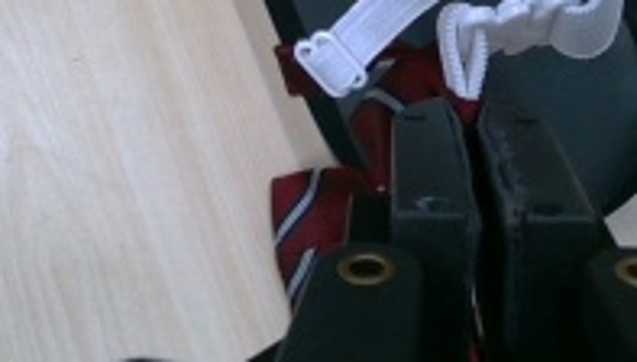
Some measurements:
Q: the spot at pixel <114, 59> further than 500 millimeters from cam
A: nope
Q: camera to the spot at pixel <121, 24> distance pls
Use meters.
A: ~0.313 meters
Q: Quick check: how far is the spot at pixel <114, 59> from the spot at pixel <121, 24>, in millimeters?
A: ~17 millimeters
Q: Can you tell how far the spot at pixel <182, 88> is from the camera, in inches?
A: ~12.1 inches
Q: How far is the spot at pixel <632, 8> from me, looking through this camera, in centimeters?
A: ~29.3 centimeters
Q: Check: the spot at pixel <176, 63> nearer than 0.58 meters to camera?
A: yep
